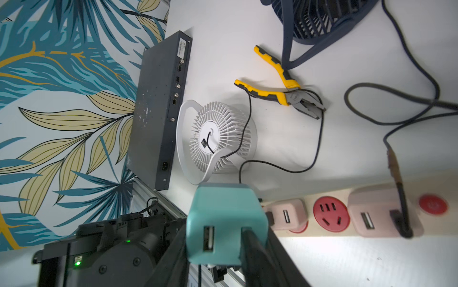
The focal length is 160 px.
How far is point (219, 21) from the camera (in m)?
0.411
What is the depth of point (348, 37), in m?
0.217
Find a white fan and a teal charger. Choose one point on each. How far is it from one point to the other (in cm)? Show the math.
White fan: at (220, 122), depth: about 28.1 cm
Teal charger: at (231, 211), depth: about 7.5 cm
Difference in the image plane: about 6.3 cm
Depth difference = 28.1 - 7.5 = 20.6 cm
Straight-line distance = sqrt(difference in the image plane^2 + depth difference^2) = sqrt(6.3^2 + 20.6^2) = 21.5 cm
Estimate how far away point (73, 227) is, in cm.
57.4
